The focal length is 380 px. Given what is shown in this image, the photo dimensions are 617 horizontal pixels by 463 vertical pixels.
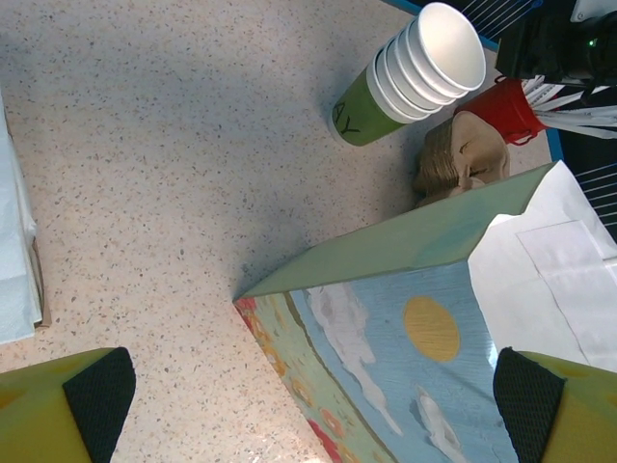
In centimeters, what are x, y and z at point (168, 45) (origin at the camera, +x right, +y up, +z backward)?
(-14.7, 19.5, -39.1)

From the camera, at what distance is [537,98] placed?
552 mm

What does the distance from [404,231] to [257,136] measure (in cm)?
24.5

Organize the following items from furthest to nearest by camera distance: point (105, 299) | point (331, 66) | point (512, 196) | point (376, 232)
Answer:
point (331, 66)
point (105, 299)
point (376, 232)
point (512, 196)

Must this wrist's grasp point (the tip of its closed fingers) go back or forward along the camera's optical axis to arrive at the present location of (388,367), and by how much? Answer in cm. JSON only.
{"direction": "forward", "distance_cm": 10.6}

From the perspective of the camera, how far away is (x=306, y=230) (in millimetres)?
426

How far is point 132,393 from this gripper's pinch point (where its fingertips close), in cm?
4.6

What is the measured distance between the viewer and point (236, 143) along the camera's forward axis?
0.407m

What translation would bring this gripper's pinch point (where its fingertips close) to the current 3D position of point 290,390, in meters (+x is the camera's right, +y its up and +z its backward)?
(-0.019, -0.123, -0.277)

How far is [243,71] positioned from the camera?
1.412ft

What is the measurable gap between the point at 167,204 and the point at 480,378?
0.991ft

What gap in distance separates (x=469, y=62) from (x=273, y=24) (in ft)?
0.804

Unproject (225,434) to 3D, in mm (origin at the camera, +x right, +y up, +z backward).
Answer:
(-76, -185, -338)

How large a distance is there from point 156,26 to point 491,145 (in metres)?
0.429

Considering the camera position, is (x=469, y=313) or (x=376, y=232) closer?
(x=469, y=313)

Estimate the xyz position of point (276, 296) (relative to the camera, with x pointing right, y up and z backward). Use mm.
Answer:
(-24, -49, -282)

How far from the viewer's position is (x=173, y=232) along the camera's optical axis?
1.162 ft

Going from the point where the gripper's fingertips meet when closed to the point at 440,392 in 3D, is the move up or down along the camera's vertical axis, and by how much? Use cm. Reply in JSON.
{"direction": "down", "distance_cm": 4.1}

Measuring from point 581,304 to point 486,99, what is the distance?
40.8 cm

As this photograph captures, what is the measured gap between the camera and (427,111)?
37.9 cm

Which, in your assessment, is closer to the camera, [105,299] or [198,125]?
[105,299]

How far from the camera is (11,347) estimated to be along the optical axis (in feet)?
0.913

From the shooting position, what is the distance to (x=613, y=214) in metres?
0.703

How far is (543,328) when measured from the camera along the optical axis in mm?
269

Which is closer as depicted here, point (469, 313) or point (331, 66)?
point (469, 313)

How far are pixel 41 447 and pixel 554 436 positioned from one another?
0.093 m

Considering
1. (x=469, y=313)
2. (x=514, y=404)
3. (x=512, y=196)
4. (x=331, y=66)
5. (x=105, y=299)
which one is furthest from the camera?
(x=331, y=66)
